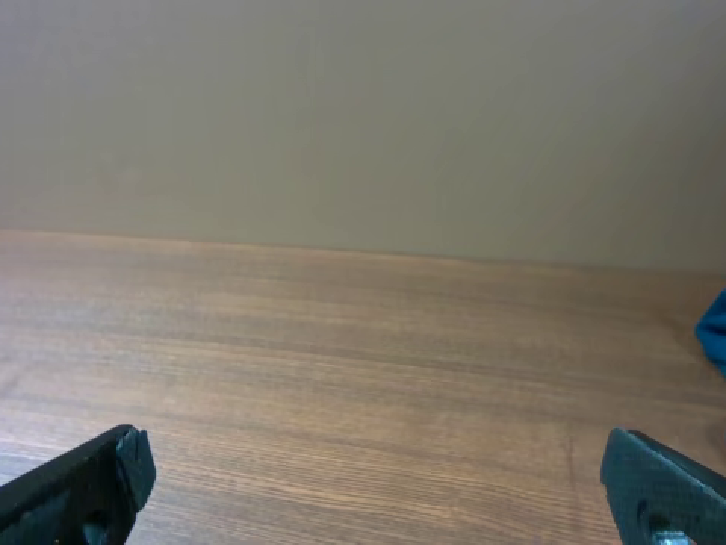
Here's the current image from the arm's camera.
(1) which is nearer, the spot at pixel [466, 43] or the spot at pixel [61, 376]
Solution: spot at pixel [61, 376]
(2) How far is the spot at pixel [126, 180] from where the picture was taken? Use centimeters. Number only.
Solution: 66.3
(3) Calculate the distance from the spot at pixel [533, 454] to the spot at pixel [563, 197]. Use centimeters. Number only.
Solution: 33.6
